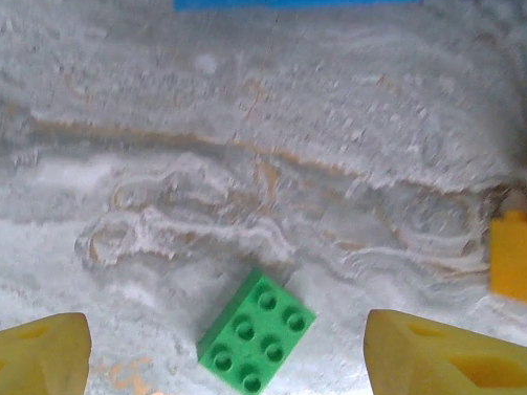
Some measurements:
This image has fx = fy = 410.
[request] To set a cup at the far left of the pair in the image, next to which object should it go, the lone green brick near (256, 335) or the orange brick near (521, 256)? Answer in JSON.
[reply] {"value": "the lone green brick"}
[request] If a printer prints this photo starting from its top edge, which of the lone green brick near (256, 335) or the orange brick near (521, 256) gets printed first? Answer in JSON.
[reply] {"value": "the orange brick"}
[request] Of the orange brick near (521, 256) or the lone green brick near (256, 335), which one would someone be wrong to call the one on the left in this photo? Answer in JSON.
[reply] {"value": "the orange brick"}
